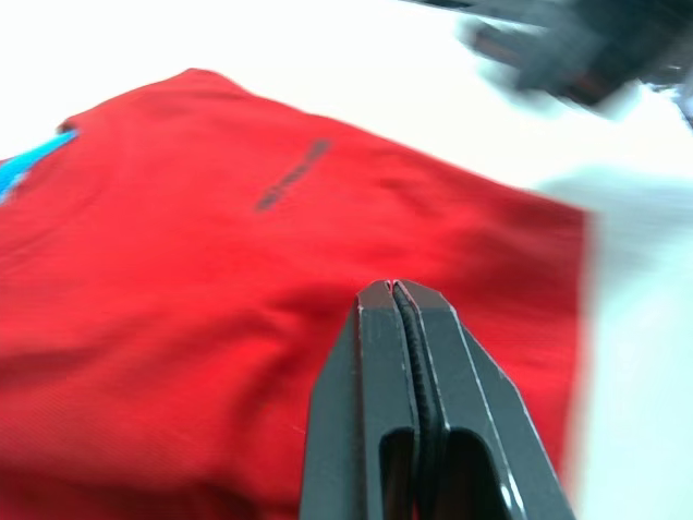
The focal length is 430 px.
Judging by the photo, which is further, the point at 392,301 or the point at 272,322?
the point at 272,322

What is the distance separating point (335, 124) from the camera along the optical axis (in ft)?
0.838

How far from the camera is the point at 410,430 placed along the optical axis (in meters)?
0.057

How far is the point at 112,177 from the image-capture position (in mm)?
186

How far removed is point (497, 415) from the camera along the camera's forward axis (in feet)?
0.194

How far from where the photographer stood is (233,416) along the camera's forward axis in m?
0.108

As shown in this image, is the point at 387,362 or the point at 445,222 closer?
the point at 387,362

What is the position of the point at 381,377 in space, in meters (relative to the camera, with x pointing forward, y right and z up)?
(0.063, 0.005, -0.017)

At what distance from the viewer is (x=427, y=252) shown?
0.177m

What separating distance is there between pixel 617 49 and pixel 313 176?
0.131 meters

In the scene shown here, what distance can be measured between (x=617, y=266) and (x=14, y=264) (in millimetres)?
244

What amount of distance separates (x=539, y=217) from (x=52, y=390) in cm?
20.4

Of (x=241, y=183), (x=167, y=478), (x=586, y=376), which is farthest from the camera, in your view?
(x=241, y=183)

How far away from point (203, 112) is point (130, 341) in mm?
165

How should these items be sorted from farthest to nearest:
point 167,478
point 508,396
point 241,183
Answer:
point 241,183, point 167,478, point 508,396

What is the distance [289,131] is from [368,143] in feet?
0.154

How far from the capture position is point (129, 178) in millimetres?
188

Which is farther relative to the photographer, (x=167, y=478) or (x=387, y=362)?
(x=167, y=478)

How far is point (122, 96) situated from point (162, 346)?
0.617ft

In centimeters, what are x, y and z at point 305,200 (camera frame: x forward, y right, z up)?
(19.4, -1.9, 2.7)

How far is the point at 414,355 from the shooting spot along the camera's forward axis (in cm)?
6.8

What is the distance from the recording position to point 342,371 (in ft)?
0.216

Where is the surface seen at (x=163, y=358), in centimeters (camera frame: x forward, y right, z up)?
(12.0, -5.1, -2.8)
